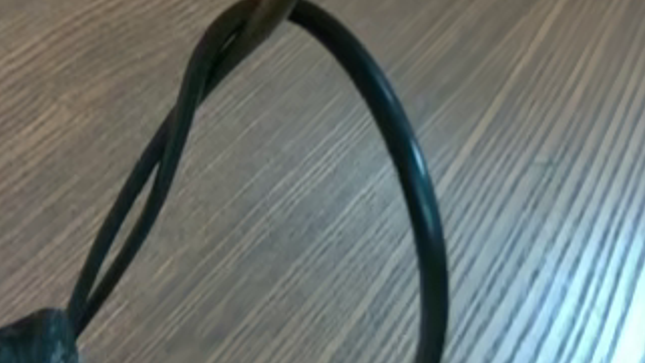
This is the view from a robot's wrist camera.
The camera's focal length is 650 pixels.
distance camera to the spot at (109, 113) - 24.5 cm
the spot at (1, 69) camera range - 23.9 cm
the spot at (1, 69)–the spot at (613, 91) distance - 28.7 cm
greater camera distance (the spot at (123, 233), the spot at (613, 91)) - The spot at (613, 91)
the spot at (493, 111) observed depth - 30.4 cm
